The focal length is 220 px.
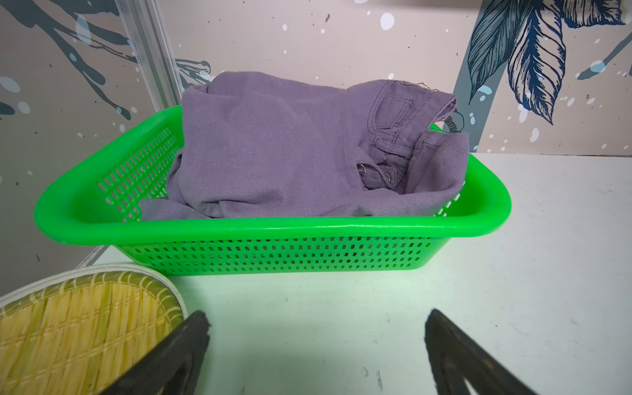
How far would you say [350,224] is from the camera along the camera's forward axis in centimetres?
14.9

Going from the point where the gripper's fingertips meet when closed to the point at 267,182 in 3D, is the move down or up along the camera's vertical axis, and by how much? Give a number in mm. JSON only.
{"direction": "up", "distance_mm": 61}

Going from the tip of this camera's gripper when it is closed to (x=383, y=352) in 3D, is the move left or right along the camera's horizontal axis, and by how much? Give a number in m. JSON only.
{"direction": "right", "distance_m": 0.054}

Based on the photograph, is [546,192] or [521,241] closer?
[521,241]

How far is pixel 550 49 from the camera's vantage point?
39.3 cm

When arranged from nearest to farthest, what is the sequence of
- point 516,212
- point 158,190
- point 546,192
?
point 158,190
point 516,212
point 546,192

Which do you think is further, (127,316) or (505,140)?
(505,140)

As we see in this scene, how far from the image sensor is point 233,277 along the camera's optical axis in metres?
0.221

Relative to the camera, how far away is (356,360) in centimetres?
16.9

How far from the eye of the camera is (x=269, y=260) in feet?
0.659

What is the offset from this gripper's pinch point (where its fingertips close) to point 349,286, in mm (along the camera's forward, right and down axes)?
(121, 34, 35)

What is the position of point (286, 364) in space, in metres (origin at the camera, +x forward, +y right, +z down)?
(0.166, -0.021, 0.120)

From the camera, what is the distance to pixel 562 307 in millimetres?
204

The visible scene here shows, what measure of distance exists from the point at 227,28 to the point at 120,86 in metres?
0.189

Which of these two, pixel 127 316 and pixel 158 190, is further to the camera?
pixel 158 190

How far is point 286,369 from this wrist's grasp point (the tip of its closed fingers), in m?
0.101

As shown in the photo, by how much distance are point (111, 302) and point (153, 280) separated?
0.032 meters

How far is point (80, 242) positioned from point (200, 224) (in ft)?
0.236

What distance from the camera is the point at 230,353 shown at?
0.558 feet

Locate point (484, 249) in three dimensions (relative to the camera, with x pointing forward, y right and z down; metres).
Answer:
(0.257, 0.198, 0.060)

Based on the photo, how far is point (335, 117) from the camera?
11.95 inches

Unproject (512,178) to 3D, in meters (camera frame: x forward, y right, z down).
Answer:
(0.377, 0.338, -0.024)

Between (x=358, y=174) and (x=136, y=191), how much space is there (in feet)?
0.815

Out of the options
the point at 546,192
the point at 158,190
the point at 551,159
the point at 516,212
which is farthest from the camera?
the point at 551,159

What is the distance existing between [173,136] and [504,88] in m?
0.587

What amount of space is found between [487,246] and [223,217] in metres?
0.297

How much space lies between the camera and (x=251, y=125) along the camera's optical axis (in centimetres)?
25.9
